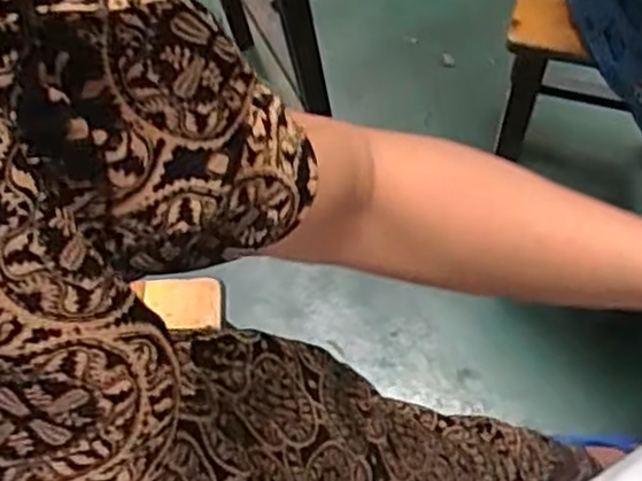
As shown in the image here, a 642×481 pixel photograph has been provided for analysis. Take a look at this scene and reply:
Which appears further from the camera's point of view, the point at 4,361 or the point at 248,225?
the point at 248,225

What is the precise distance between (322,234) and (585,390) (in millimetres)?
963

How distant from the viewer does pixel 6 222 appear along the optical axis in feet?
0.695

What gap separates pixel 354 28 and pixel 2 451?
4.422 feet

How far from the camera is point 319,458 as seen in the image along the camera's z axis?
55.8 centimetres

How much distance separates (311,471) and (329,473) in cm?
2.1

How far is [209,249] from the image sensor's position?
31.2 centimetres

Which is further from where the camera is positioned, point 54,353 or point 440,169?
point 440,169

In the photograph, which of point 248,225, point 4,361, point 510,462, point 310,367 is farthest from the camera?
point 510,462

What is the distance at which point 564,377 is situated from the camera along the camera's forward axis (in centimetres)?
124.0

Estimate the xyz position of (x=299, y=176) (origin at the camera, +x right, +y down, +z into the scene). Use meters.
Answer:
(-0.007, -0.025, 0.319)

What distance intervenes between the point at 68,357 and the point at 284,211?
0.102 m

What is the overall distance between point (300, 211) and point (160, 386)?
0.299 feet

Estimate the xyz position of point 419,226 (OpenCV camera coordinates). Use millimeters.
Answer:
(46, -6, 369)

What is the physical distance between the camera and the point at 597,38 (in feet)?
2.290

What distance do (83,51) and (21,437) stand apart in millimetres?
122

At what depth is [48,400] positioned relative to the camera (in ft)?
0.827

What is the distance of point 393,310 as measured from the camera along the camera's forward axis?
130.7 cm

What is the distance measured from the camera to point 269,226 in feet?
1.028

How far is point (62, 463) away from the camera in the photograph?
275 millimetres

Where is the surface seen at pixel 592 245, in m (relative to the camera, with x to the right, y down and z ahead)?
(0.123, 0.002, 0.354)

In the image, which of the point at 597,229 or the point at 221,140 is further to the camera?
the point at 597,229

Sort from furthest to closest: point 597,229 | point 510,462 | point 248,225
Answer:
point 510,462 > point 597,229 > point 248,225
